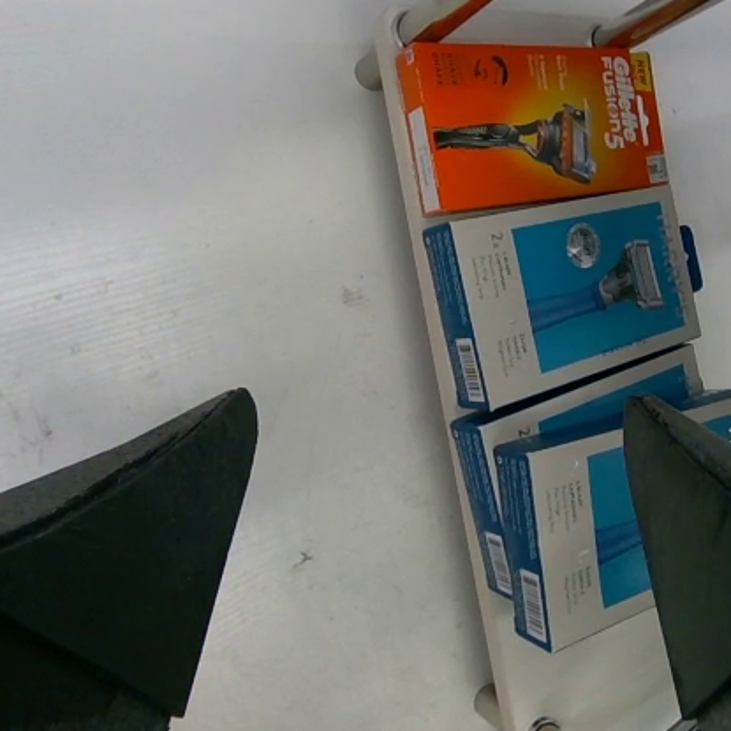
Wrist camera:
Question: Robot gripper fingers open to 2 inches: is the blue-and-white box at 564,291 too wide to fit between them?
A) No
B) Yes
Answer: B

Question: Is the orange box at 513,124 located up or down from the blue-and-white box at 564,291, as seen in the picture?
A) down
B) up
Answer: B

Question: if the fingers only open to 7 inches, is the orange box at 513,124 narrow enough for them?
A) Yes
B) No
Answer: A

